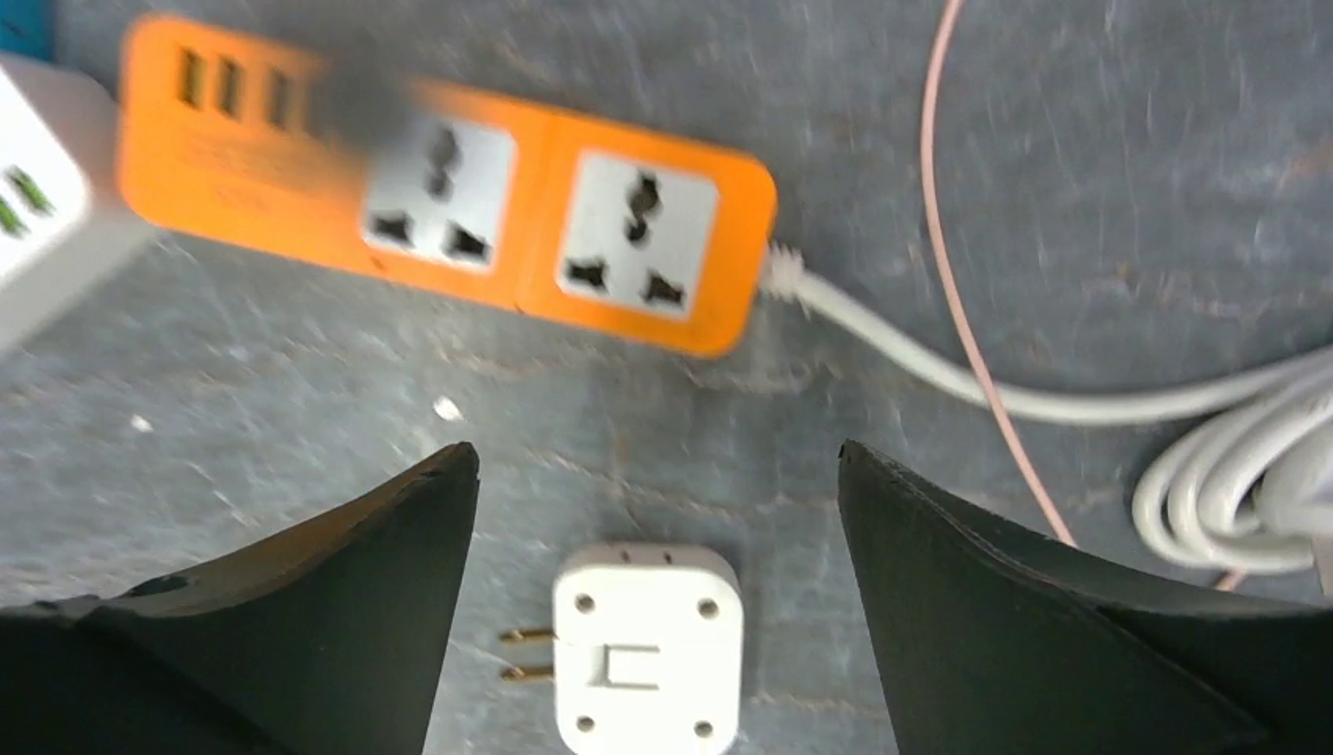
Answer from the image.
Q1. For my lab report, what is the width of the orange power strip (centimetres)? Leave out the unit.
A1. 4.9

Q2. real length of the orange power strip (centimetres)? Leave out the unit.
A2. 15.8

